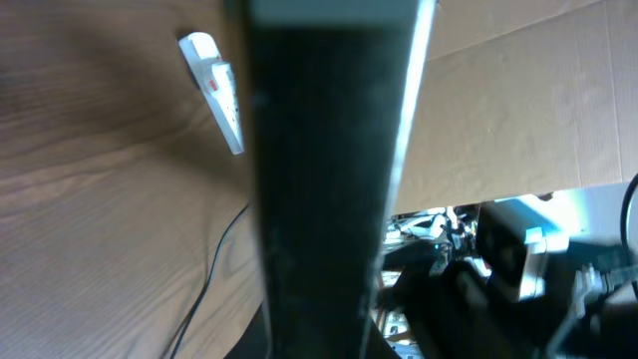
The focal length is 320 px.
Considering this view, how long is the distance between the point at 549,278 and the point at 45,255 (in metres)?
0.416

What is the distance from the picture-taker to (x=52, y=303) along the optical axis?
0.311 meters

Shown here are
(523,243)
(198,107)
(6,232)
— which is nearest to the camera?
(523,243)

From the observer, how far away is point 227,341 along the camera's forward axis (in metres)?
0.062

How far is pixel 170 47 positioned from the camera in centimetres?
49.7

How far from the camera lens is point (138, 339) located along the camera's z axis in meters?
0.374

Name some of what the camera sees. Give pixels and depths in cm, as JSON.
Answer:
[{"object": "phone", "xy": [329, 150], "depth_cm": 5.2}, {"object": "cardboard wall", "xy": [518, 110], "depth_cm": 76.1}]

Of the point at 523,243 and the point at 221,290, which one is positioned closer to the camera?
the point at 523,243

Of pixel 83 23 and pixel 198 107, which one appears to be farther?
pixel 198 107

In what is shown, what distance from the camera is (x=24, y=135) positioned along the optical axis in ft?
1.042

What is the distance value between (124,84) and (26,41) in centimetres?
10.0

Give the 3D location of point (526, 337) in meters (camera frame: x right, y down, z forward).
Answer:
(0.118, 0.090, 0.184)

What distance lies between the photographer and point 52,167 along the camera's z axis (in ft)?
1.091

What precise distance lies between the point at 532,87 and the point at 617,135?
202 mm

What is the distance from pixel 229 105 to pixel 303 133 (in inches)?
21.10

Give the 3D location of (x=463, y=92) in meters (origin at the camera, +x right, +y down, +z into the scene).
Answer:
(0.348, -0.216, 0.794)

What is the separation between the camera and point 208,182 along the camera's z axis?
0.514 meters

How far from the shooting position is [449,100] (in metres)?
0.815
